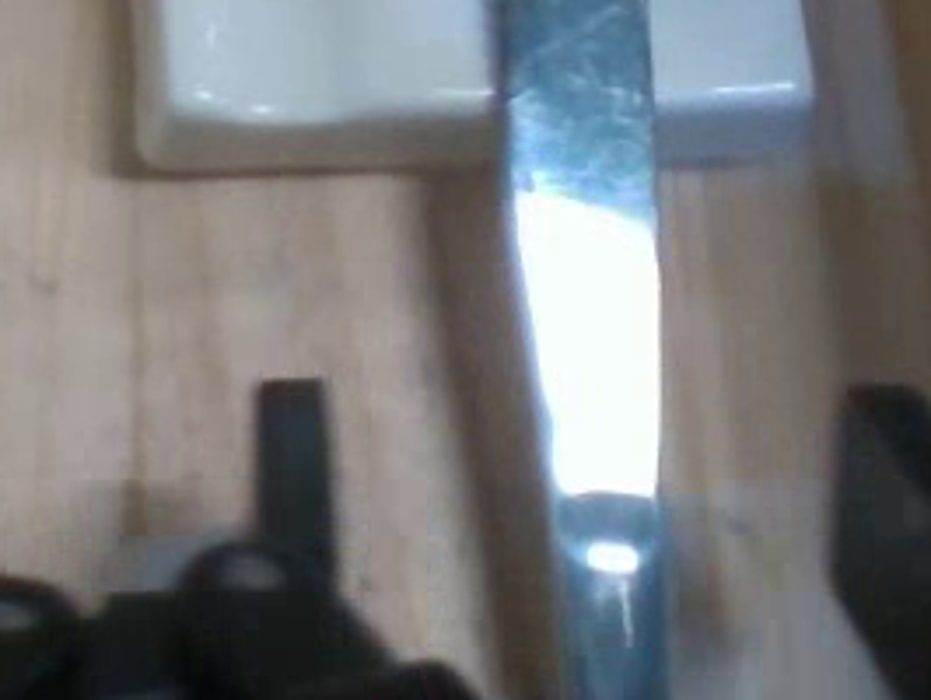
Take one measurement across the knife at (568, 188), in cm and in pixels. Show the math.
Real size ≈ 1.6 cm
Opposite edges: (501, 191), (652, 186)
Apparent size = √((652 - 501)² + (191 - 186)²) = 151 px
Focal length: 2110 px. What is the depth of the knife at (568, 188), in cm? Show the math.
Distance = focal length · real size / apparent size = 2110 · 1.6 / 151 = 22.4 cm
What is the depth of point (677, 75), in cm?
23.6
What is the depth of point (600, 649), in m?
0.219
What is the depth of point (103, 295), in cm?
23.8
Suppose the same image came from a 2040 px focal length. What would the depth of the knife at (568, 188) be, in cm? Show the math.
Distance = focal length · real size / apparent size = 2040 · 1.6 / 151 = 21.6 cm
